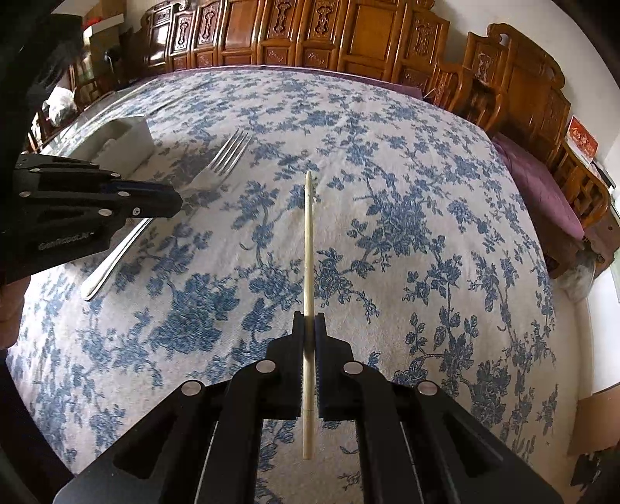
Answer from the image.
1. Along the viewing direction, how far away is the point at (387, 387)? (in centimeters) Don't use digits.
Seven centimetres
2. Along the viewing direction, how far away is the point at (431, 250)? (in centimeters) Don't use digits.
Nineteen centimetres
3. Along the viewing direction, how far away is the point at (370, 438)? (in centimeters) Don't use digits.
Five centimetres
